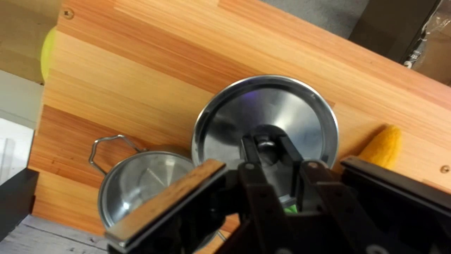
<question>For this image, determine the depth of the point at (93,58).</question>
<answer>0.200 meters</answer>
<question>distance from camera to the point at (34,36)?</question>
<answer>0.289 meters</answer>
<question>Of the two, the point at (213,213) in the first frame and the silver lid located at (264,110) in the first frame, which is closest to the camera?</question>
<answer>The point at (213,213) in the first frame</answer>
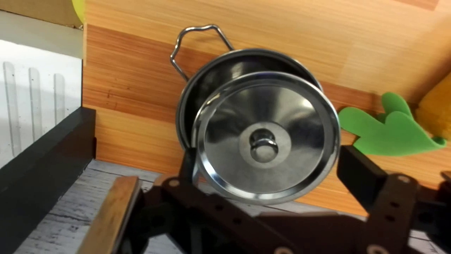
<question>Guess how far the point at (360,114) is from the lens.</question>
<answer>0.187 meters</answer>
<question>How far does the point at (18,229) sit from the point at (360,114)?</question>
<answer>0.225 meters</answer>
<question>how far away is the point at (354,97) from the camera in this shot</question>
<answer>0.192 meters</answer>
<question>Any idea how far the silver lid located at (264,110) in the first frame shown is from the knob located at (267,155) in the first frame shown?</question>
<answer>0.035 meters</answer>
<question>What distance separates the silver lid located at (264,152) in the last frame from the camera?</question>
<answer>0.155 meters</answer>
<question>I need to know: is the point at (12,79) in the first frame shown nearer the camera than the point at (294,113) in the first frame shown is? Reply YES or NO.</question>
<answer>NO</answer>
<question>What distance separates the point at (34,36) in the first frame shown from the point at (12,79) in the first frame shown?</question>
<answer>0.055 meters</answer>
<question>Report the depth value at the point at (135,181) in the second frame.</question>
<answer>0.112 meters</answer>
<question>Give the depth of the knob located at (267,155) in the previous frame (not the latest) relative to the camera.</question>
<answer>0.166 meters</answer>
